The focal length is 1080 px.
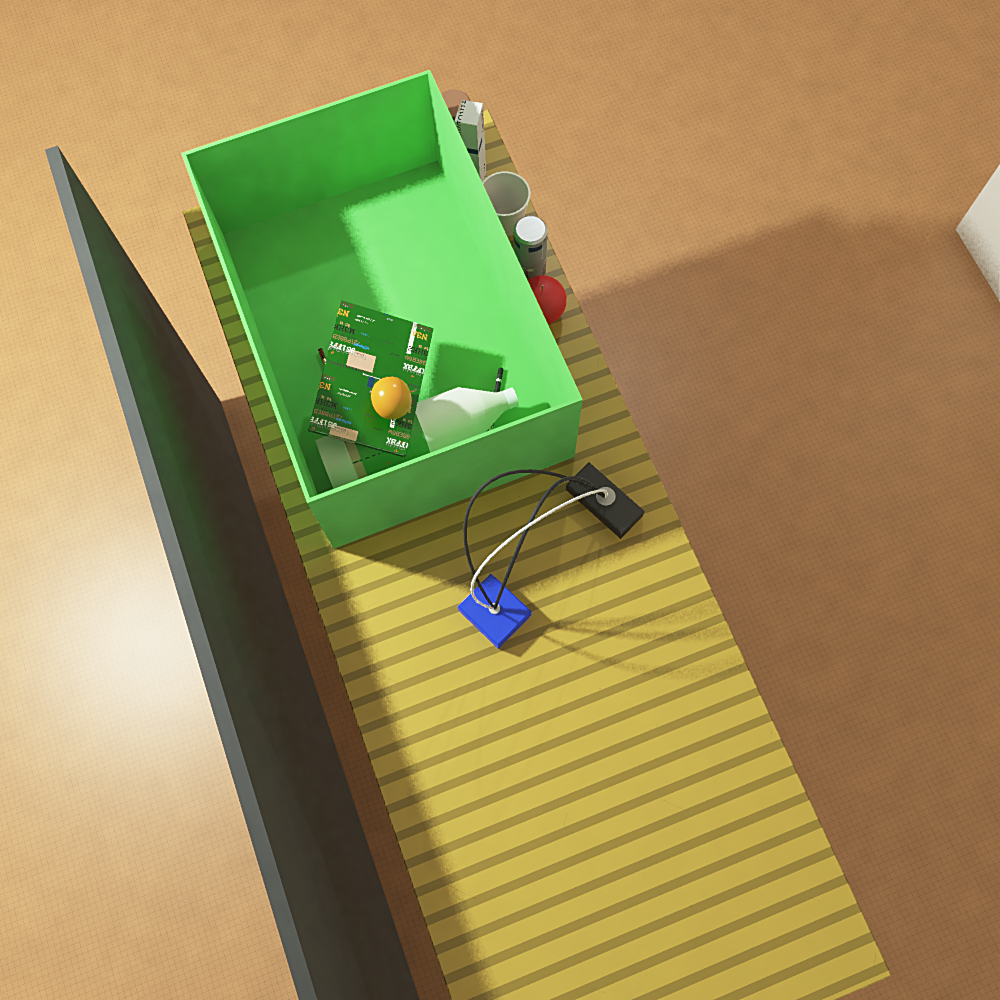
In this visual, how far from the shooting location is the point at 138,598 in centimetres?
237.7

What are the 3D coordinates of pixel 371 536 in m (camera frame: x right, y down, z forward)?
(-0.197, 0.056, 1.662)

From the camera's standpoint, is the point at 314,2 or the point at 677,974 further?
the point at 314,2

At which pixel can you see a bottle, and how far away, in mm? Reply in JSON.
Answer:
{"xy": [426, 433], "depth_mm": 1624}

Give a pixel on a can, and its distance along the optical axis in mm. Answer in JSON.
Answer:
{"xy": [531, 245], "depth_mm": 1675}

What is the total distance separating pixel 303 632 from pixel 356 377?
2.952 feet

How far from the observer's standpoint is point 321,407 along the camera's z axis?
158.0 centimetres

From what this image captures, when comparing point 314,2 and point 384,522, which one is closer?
point 384,522

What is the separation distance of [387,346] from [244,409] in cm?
97.8

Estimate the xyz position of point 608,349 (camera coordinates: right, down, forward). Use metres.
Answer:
(0.256, -0.355, 2.553)

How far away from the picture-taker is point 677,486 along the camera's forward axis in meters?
2.440

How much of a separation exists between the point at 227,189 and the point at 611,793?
1.110 meters

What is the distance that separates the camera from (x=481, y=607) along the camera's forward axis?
1594 millimetres

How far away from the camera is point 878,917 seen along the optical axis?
214.3cm

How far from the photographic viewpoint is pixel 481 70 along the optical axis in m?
2.818

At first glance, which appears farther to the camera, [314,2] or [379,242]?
[314,2]

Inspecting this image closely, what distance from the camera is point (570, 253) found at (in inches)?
103.86

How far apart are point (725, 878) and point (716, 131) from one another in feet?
6.346

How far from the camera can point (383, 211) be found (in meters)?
1.846
